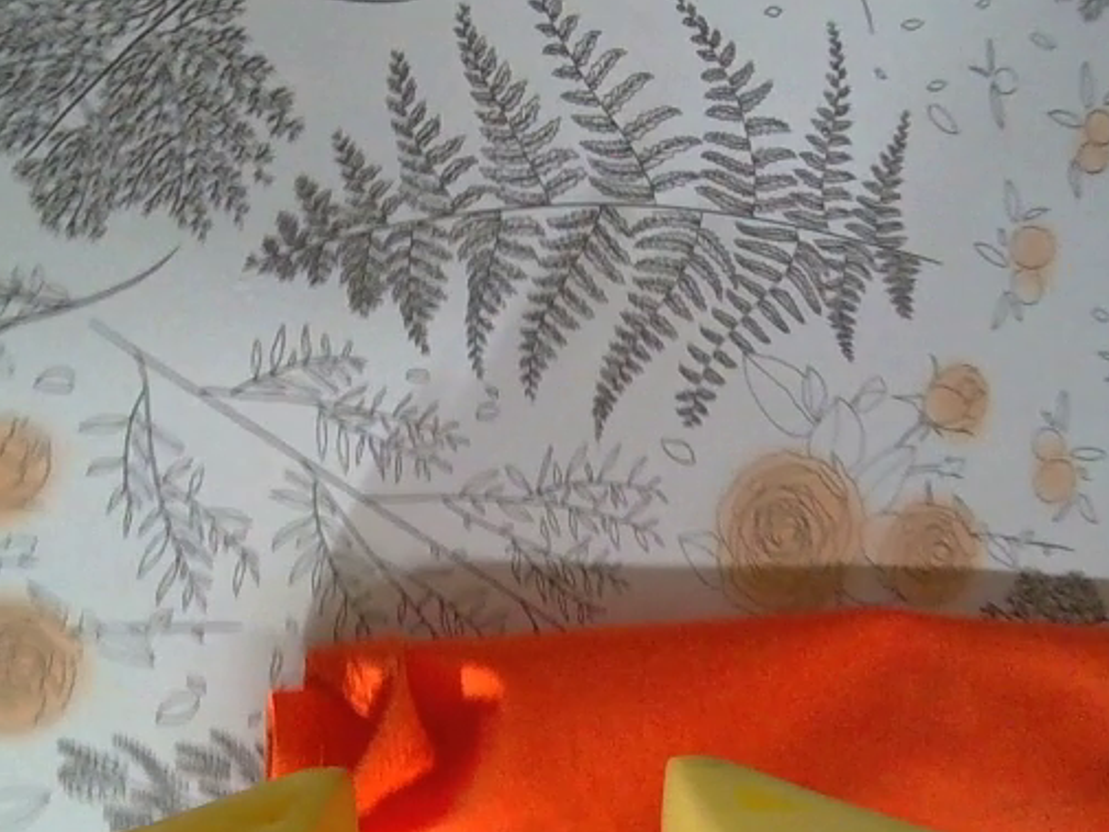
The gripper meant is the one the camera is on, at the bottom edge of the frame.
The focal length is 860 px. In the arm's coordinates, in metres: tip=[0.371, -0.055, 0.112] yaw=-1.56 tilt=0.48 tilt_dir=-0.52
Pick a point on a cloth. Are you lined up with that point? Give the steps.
Cloth: pixel (503, 756)
Spot straight below the gripper: (408, 654)
Gap right in the image: about 0.018 m
Gap up in the image: about -0.020 m
Image right, in the arm's axes = (cos(yaw), sin(yaw)) = (cos(-1.56), sin(-1.56)) = (0.011, -1.000)
Image up, in the arm's axes = (-sin(yaw), cos(yaw)) = (1.000, 0.011)
Move = gap right * image right + gap up * image up = 0.018 * (0.011, -1.000) + (-0.020) * (1.000, 0.011) = (-0.020, -0.018) m
Goal = tip + move = (0.371, -0.055) + (-0.020, -0.018) = (0.351, -0.073) m
Length of the move = sqrt((-0.020)^2 + (-0.018)^2) = 0.027 m
Lined up (within 0.02 m)? 0.027 >= 0.02, so no
